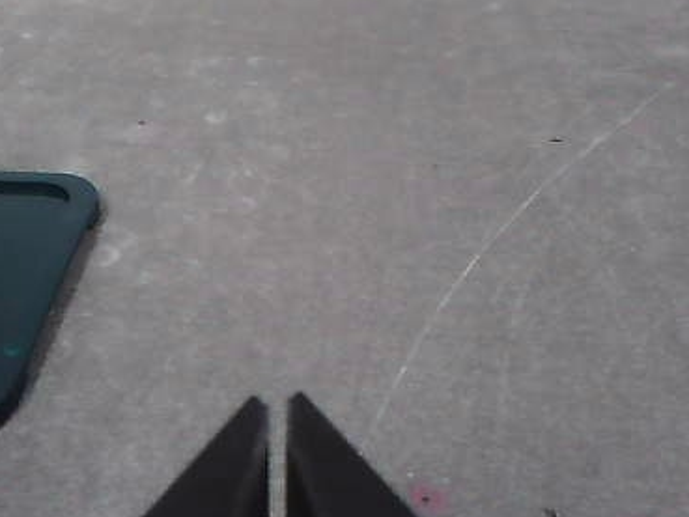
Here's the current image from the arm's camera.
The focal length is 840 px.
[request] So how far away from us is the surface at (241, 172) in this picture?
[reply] 0.410 metres.
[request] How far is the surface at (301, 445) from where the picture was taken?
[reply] 0.105 metres.
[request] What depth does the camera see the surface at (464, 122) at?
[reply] 0.470 metres.
